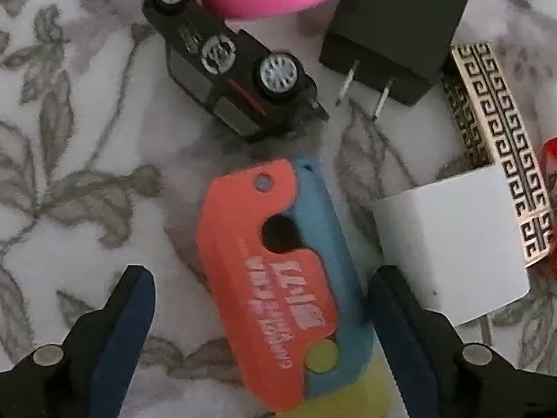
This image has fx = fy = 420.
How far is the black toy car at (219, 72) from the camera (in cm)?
12.6
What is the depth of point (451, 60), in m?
0.133
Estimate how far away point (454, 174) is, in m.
0.137
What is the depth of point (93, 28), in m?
0.150
